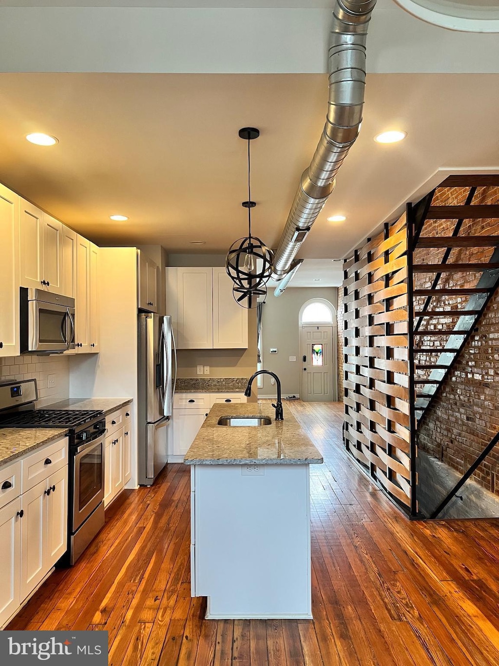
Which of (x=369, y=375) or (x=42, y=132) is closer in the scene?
(x=42, y=132)

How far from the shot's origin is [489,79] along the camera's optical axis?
2.14 metres

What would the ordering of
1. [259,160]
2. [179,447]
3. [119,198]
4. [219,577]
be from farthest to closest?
[179,447] → [119,198] → [259,160] → [219,577]

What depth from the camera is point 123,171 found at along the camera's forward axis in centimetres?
326

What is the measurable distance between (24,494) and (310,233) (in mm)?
3865

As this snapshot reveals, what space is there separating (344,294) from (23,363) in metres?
4.21

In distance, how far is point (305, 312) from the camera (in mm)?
12094

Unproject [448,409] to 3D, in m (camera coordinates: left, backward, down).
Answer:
(-2.08, -4.82, 0.79)

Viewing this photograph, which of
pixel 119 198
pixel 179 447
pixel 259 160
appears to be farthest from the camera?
pixel 179 447

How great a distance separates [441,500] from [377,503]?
39.4 inches

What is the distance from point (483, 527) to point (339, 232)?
10.3 ft

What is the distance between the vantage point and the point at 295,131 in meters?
2.67

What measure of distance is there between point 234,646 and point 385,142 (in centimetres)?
287

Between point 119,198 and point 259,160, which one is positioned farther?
point 119,198

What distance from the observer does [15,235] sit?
9.55 ft

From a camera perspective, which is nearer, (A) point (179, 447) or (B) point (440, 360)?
(B) point (440, 360)

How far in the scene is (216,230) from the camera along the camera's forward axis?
16.5 ft

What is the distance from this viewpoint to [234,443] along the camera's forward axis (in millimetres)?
2646

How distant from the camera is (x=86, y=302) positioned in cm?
442

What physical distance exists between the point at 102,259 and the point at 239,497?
3.17m

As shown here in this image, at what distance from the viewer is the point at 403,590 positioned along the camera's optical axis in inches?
108

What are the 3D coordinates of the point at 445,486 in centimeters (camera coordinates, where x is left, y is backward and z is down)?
(-200, -470, 156)

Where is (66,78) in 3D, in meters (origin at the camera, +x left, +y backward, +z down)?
(0.84, -2.12, -1.17)
